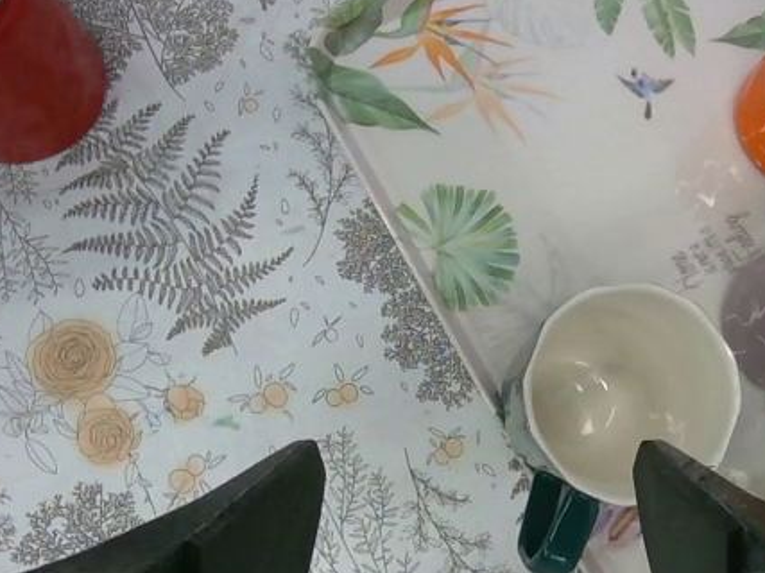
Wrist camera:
Relative to my fingertips, how far to the side is the leaf-print tray near 529,97?
[1] 1.2 in right [2] 1.2 in left
-> [1] 1.2 in right
Is the red mug near 2,70 leftwards compared to the claw?
[1] Yes [2] No
-> [1] Yes
What is the projected distance from the fingertips to the red mug near 2,70 along the approach direction?
[1] 13.0 in [2] 8.1 in
-> [2] 8.1 in
